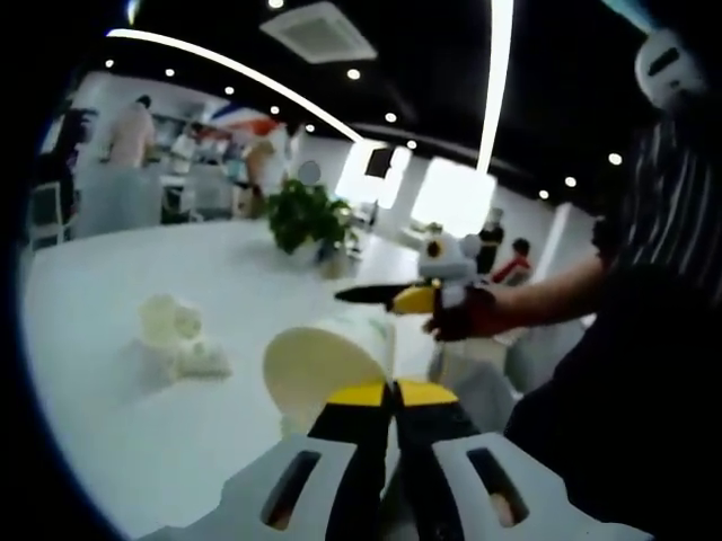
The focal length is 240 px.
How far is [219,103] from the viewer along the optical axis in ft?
10.03

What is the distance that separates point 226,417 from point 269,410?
7.0 centimetres

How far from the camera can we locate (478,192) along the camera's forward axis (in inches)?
182.60

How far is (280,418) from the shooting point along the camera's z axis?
0.933 ft

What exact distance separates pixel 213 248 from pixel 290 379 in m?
0.88

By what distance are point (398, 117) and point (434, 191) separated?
1.77m

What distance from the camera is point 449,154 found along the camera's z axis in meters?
4.72

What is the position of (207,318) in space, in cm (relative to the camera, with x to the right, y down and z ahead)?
(-38.4, 8.7, 40.5)

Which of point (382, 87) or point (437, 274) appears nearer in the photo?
point (437, 274)

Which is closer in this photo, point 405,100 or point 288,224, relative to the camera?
point 288,224

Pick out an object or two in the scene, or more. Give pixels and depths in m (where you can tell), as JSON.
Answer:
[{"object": "white table", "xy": [113, 271]}, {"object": "potted green plant", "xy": [305, 213], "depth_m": 0.733}, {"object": "cream paper cup", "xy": [316, 366], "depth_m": 0.104}]

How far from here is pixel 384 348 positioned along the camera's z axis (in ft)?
0.40

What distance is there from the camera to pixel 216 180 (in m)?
2.00

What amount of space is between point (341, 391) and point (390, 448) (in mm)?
292

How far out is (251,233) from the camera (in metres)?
1.03

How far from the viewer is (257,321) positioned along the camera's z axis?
47.6cm

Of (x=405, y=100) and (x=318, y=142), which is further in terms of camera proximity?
(x=318, y=142)

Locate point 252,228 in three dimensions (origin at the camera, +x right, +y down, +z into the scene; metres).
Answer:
(-0.720, -0.266, 1.131)
